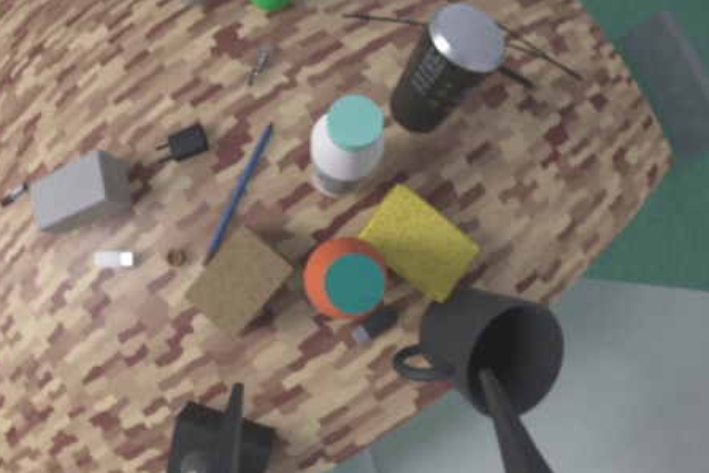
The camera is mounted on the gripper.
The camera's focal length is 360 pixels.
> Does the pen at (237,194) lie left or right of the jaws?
left
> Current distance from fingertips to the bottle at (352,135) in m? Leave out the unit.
0.123
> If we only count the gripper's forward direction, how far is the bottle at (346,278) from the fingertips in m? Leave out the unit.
0.055
